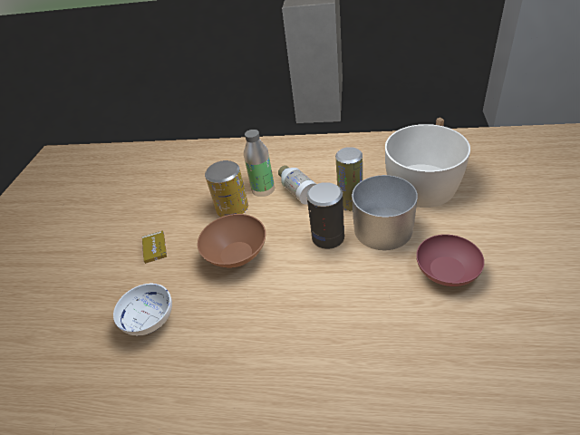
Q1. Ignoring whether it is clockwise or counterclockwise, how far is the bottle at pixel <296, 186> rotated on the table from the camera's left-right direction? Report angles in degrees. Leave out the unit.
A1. 57

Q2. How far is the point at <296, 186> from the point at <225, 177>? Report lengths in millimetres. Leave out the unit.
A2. 157

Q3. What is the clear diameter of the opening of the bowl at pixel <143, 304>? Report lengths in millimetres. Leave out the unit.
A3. 96

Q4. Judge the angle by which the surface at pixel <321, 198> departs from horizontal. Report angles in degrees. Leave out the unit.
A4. 1

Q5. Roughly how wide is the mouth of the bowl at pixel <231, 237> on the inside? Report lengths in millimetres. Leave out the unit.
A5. 131

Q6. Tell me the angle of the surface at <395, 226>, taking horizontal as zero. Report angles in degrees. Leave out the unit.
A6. 89

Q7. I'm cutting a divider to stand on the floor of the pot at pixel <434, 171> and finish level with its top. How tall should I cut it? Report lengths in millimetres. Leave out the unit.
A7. 97

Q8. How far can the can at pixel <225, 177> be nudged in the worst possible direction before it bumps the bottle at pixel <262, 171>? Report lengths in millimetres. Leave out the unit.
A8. 25

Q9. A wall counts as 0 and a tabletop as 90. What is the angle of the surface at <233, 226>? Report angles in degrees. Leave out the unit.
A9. 36

